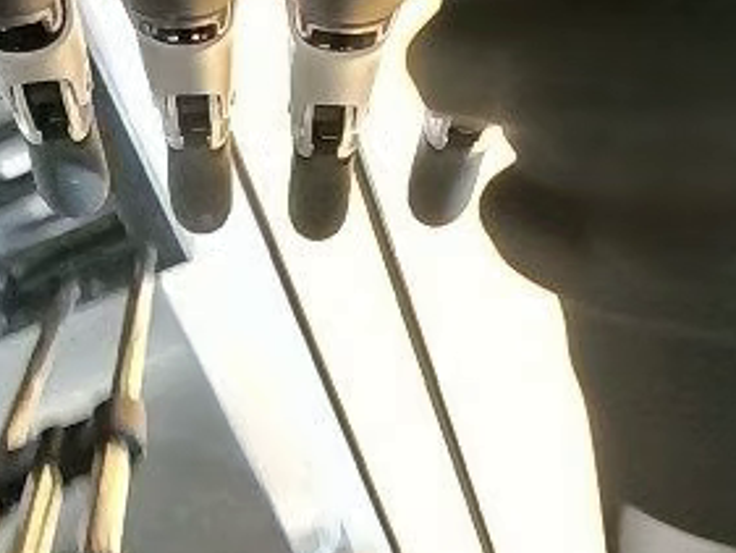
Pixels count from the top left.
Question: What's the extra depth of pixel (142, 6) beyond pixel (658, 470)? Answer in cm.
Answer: 5.9cm

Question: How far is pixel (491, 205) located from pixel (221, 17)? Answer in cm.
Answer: 8.7cm

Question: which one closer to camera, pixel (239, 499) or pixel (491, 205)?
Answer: Pixel (491, 205)

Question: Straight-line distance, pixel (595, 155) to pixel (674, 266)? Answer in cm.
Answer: 0.9cm

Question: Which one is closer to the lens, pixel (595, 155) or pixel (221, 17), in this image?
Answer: Pixel (595, 155)

